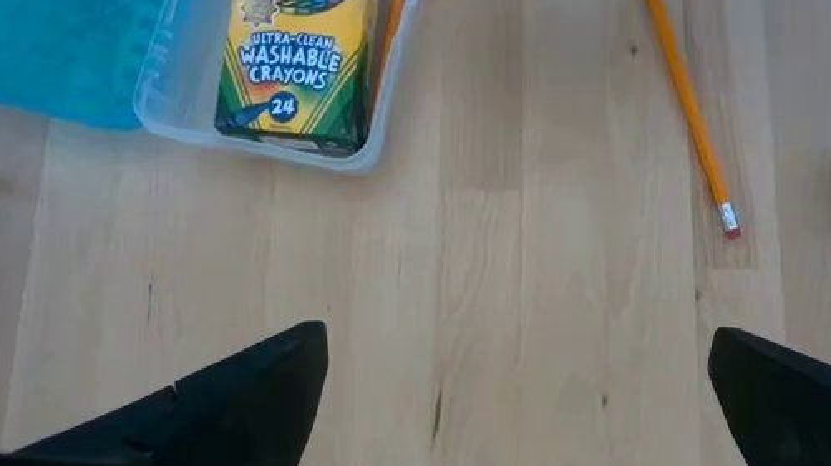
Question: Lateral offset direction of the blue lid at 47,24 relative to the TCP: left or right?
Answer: left

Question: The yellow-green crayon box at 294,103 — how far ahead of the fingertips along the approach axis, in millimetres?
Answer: 187 mm

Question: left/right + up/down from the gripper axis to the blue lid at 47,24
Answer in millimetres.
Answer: left: 261 mm / up: 80 mm

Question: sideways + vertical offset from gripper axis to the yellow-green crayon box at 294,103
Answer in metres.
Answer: left: 0.101 m / up: 0.038 m

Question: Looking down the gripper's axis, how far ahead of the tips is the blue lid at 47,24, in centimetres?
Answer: 24.5 cm

